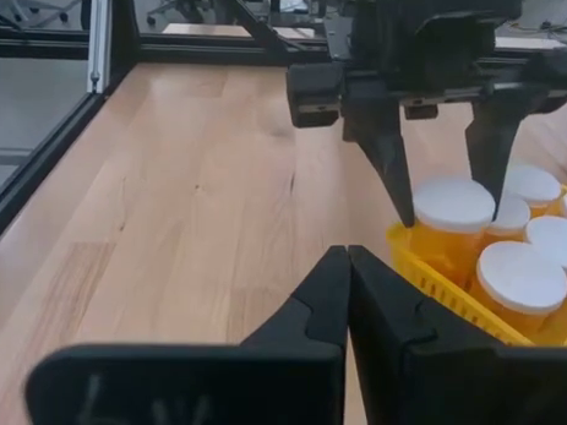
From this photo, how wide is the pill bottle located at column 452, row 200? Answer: Somewhere near 4.1 cm.
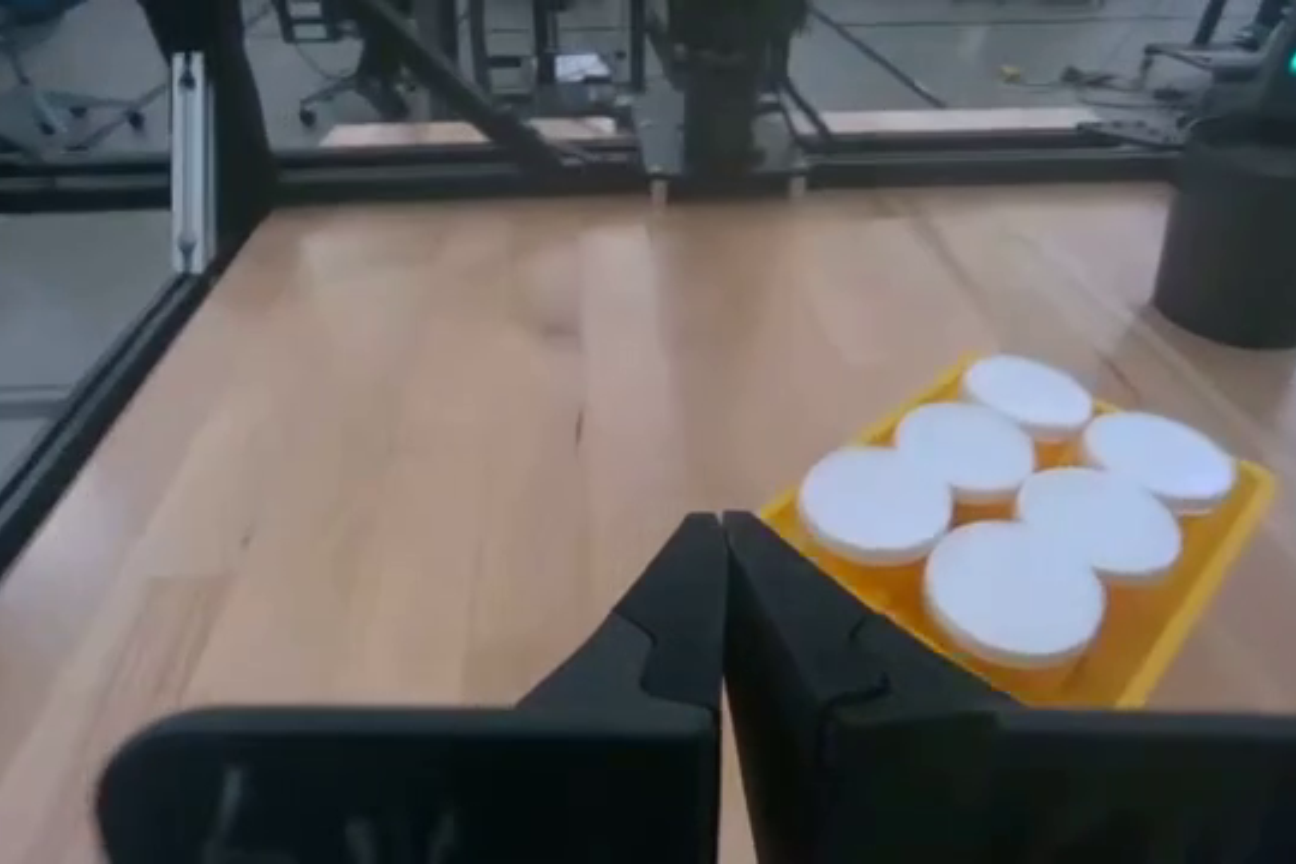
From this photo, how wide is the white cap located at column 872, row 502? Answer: Somewhere near 4.4 cm.
